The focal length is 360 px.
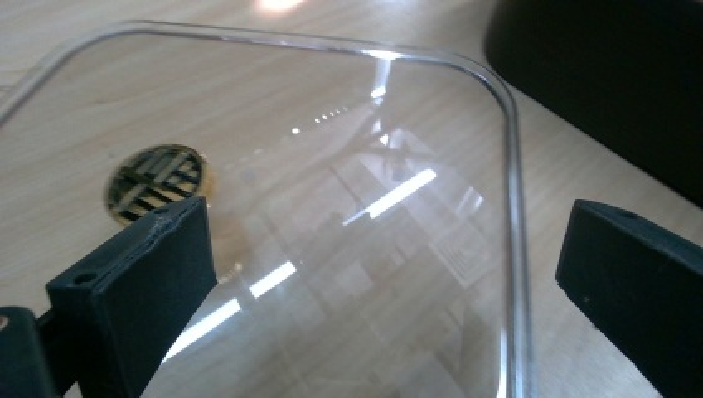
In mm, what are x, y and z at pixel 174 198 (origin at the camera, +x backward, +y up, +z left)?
(-113, 0, 55)

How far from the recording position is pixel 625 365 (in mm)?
115

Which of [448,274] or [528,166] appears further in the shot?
[528,166]

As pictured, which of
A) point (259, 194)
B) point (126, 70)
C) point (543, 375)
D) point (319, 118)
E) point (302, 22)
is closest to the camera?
point (543, 375)

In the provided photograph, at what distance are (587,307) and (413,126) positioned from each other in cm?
11.1

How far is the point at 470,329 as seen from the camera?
0.121m

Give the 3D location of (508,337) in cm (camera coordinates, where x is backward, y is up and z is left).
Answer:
(-12.0, -4.6, -5.2)

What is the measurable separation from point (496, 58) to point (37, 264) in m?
0.224

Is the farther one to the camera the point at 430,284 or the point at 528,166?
the point at 528,166

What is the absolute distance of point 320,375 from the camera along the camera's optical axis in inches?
4.52

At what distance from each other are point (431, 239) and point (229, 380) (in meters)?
0.086

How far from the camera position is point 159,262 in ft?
0.215

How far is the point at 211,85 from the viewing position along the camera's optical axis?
189 millimetres

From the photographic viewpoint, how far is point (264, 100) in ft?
0.598

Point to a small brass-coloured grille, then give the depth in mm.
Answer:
[156, 181], 115 mm

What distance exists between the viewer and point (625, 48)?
13.5 cm

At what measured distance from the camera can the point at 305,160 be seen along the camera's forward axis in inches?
6.35

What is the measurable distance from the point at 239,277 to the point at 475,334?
0.085 m
